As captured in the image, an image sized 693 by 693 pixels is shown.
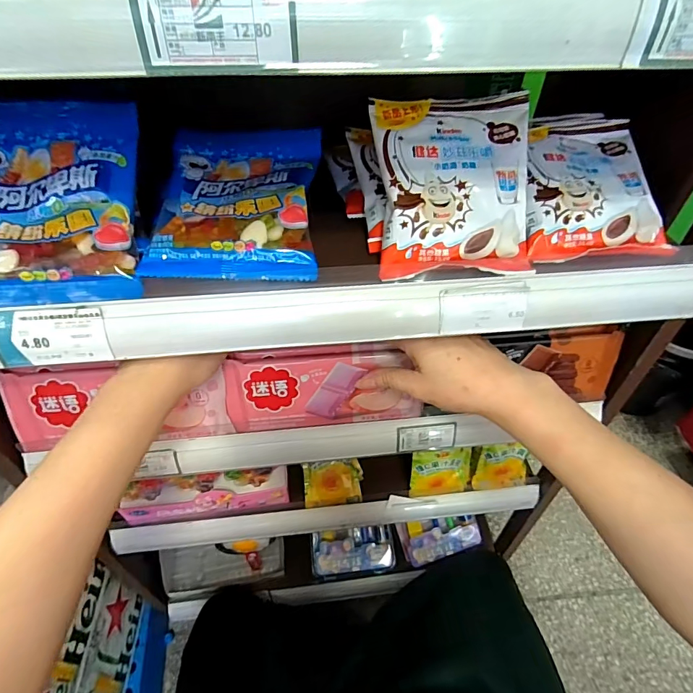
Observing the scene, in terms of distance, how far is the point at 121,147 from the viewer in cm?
29.3

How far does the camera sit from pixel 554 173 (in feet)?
1.053

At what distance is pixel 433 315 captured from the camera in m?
0.303

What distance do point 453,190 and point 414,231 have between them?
41 millimetres

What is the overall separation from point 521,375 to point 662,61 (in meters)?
0.193

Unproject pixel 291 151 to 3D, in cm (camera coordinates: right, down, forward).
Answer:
(-4.6, -16.4, 34.7)

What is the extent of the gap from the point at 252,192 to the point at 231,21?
5.90 inches

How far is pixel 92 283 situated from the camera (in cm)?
28.4

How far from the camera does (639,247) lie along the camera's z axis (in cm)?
30.8

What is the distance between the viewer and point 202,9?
0.539ft

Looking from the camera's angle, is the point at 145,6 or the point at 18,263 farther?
the point at 18,263

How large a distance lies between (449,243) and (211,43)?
0.184 meters

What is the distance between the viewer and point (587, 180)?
32.1 cm

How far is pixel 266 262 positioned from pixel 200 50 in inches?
5.31

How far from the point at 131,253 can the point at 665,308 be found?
409 millimetres

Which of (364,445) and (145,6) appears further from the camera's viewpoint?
(364,445)

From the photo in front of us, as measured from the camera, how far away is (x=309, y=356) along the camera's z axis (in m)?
0.387

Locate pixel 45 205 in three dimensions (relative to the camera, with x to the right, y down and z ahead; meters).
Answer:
(-0.210, -0.098, 0.289)

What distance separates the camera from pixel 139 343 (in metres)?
0.292

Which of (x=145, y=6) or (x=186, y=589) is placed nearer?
(x=145, y=6)

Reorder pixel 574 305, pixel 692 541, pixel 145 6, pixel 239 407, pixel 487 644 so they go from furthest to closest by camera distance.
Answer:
1. pixel 487 644
2. pixel 239 407
3. pixel 574 305
4. pixel 692 541
5. pixel 145 6

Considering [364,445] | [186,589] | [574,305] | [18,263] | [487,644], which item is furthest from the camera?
[186,589]

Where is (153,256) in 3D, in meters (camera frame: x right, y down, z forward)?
(-0.133, -0.062, 0.286)
